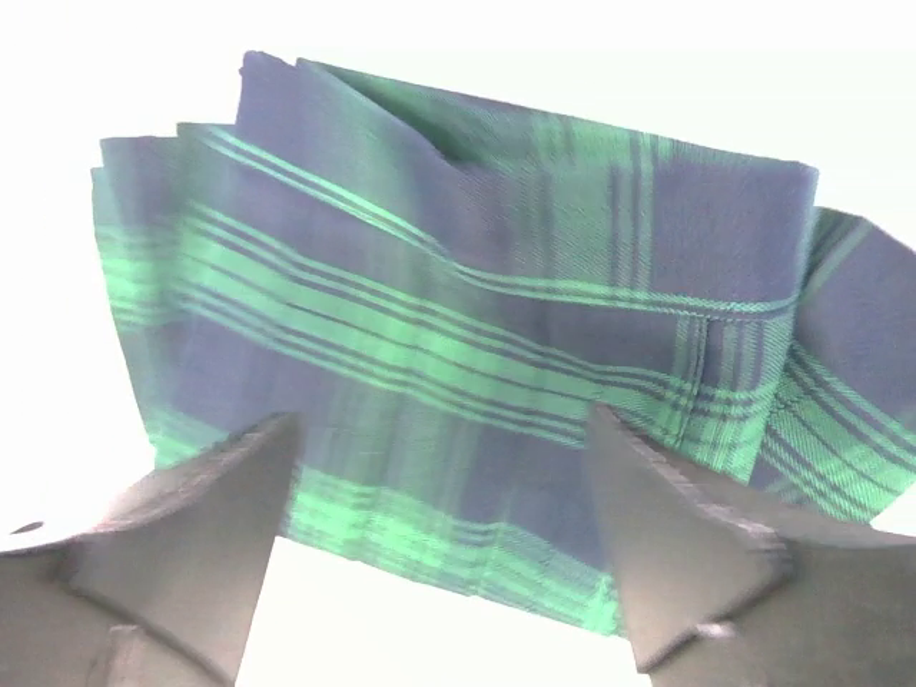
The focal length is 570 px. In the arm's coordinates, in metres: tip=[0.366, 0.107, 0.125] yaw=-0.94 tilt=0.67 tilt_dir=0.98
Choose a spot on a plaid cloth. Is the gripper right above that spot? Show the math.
Plaid cloth: at (427, 271)
Spot straight below the gripper: (485, 366)
Offset right in the image ≈ -0.018 m
Offset up in the image ≈ 0.033 m
Image right, in the arm's axes = (cos(yaw), sin(yaw)) = (cos(-0.94), sin(-0.94)) = (0.590, -0.808)
Image up, in the arm's axes = (-sin(yaw), cos(yaw)) = (0.808, 0.590)
Move = offset right * image right + offset up * image up = -0.018 * (0.590, -0.808) + 0.033 * (0.808, 0.590) = (0.016, 0.034) m
Target = tip + move = (0.366, 0.107) + (0.016, 0.034) = (0.382, 0.141) m
Length of the move = sqrt(0.016^2 + 0.034^2) = 0.038 m
Lined up (within 0.02 m)? 0.038 >= 0.02, so no
